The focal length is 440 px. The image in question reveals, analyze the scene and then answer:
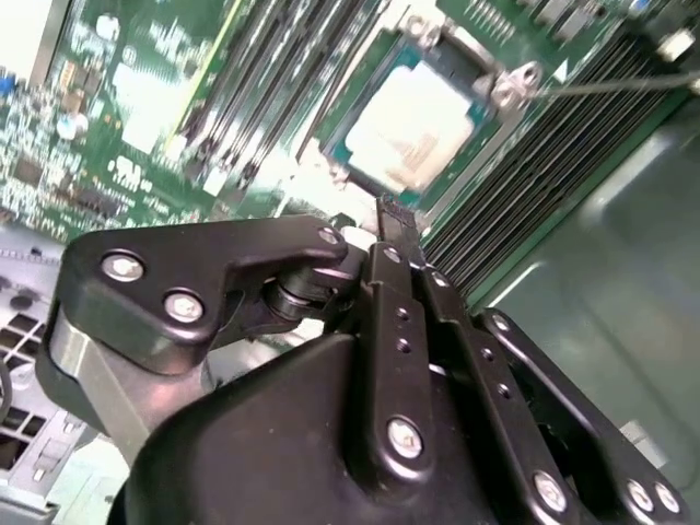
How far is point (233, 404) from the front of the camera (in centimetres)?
6.4

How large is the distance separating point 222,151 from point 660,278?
18.1 cm

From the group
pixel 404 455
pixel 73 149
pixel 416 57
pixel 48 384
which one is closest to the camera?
pixel 404 455

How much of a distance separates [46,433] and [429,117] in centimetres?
22.8

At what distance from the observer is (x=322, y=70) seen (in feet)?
0.571

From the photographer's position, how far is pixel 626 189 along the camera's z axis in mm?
195

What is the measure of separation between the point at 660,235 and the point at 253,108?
171 millimetres

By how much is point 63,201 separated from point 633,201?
0.260 metres

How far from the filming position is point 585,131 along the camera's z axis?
7.38 inches

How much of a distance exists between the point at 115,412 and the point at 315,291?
0.056m

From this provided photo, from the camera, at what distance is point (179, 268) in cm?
8.0

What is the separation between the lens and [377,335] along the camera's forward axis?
3.35 inches

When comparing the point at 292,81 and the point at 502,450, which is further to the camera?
the point at 292,81

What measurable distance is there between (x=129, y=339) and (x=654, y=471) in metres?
0.109

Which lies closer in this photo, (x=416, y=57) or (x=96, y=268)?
(x=96, y=268)

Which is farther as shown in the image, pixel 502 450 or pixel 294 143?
pixel 294 143

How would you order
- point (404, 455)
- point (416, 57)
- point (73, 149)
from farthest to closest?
point (73, 149) > point (416, 57) > point (404, 455)

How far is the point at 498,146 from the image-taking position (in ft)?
0.626

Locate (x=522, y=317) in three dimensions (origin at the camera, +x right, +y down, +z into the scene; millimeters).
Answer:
(83, 28, 206)

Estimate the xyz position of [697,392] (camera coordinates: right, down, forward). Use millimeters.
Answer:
(106, 40, 130)

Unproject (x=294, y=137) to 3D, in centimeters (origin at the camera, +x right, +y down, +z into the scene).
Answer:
(-2.3, -5.3, 18.7)

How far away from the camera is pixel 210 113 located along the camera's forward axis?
0.179m

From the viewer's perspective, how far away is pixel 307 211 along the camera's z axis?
8.10 inches
